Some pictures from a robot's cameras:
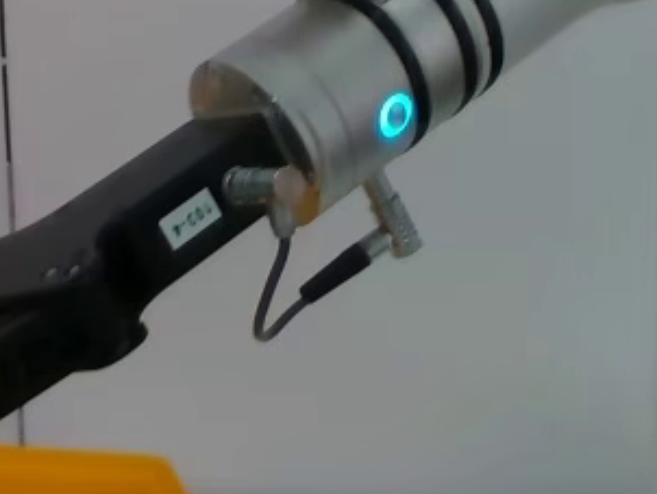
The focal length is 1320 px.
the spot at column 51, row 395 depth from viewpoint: 85.9cm
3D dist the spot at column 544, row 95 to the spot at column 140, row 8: 24.8cm
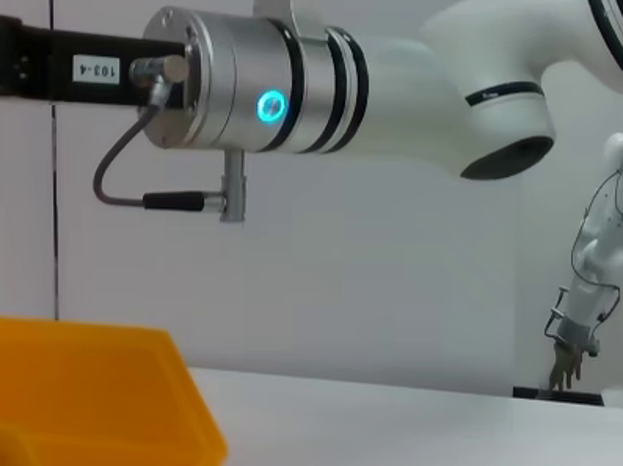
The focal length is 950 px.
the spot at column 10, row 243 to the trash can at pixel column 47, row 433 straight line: 34.8cm
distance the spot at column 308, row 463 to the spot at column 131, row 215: 29.9cm
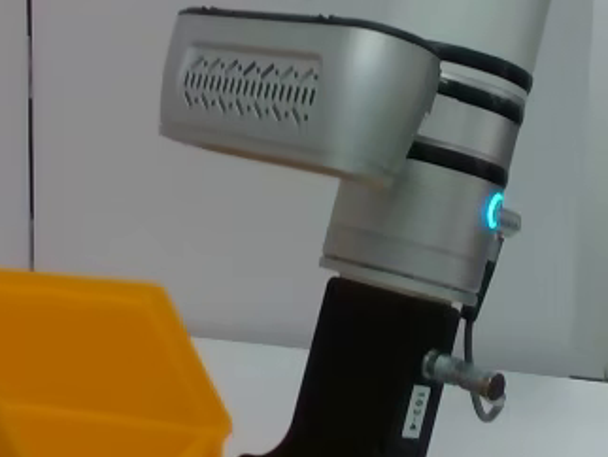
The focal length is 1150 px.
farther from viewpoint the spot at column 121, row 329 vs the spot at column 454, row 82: The spot at column 121, row 329
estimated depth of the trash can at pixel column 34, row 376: 53.4cm
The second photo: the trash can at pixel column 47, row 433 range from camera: 52.4cm
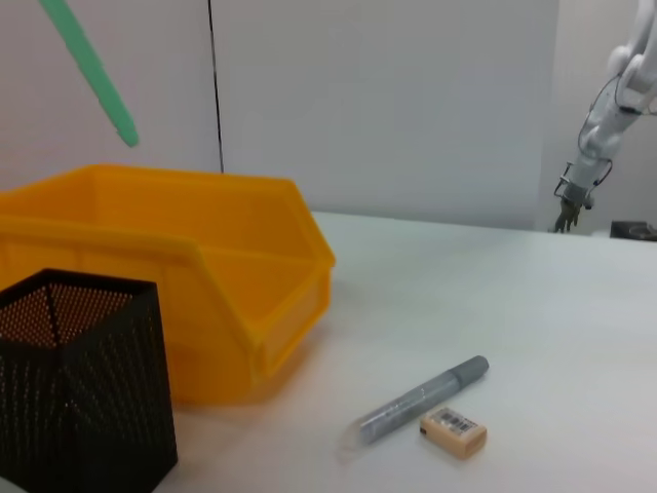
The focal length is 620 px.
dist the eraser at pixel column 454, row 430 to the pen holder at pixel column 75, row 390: 20.9cm
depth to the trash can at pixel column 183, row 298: 37.3cm
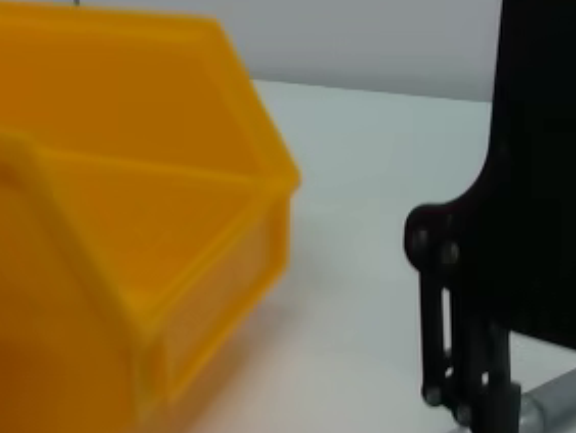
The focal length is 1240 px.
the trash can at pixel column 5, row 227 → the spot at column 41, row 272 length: 1.8cm
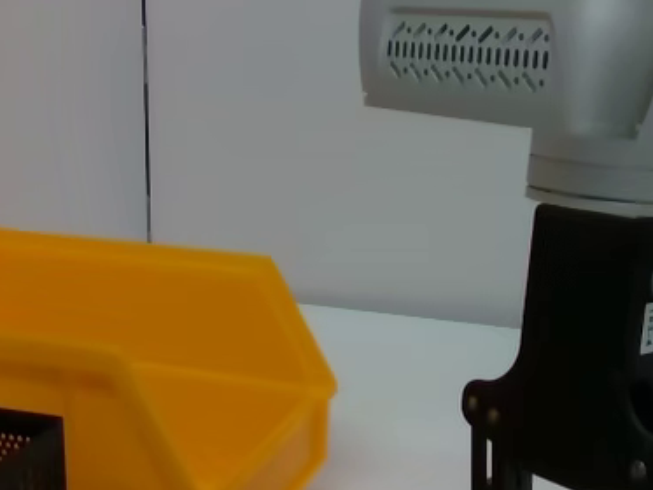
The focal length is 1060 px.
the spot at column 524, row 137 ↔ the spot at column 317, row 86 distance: 16.2cm
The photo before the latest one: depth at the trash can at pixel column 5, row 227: 37.5cm
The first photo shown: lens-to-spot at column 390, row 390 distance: 80.7cm
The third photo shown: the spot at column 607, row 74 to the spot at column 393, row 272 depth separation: 207.8cm
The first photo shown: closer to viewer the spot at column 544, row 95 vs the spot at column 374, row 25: The spot at column 374, row 25
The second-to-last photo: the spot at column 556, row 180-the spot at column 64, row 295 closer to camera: The spot at column 556, row 180
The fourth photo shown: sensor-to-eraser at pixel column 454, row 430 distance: 36.4cm
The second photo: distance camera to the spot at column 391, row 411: 73.7cm
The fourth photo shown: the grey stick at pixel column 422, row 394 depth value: 39.9cm
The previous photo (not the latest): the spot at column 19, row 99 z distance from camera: 50.8cm
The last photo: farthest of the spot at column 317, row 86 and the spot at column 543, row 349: The spot at column 317, row 86
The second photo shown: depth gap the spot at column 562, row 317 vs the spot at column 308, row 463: 136.0cm
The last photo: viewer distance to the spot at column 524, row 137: 78.1cm
